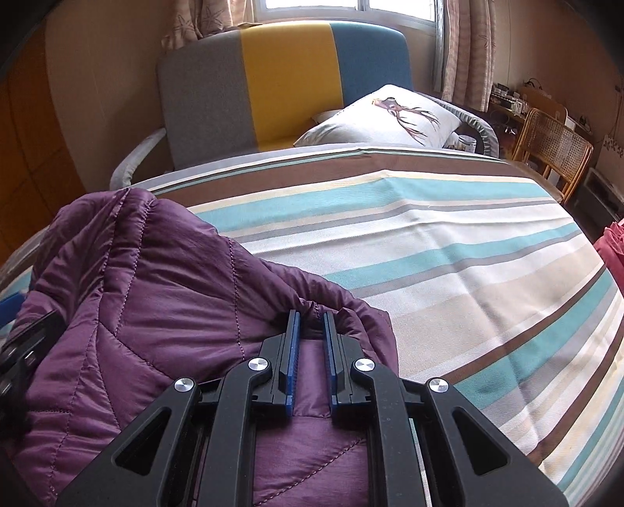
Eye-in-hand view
Prompt: Distance of point (x=454, y=116) from camera < 40 inches?
Response: yes

Prompt: Let me know the depth of point (x=291, y=383). Reply in plain English.
Response: That's 2.7 inches.

Prompt: Depth-wise, point (x=490, y=312) or point (x=298, y=90): which comes first? Reply in plain English.
Response: Point (x=490, y=312) sits closer.

Prompt: Report the depth value at point (x=269, y=245). Reply in plain English.
Response: 7.0 inches or so.

Prompt: what is distance between point (x=454, y=116) and point (x=503, y=218)
Reply in plain English.
Response: Just about 25.6 inches.

Prompt: Of point (x=349, y=268) and point (x=503, y=218), which one is farther from the camera? Reply in plain English.
Response: The more distant is point (x=503, y=218).

Prompt: How far from point (x=269, y=245) is point (x=298, y=90)? Reply in plain English.
Response: About 33.2 inches, straight-line.

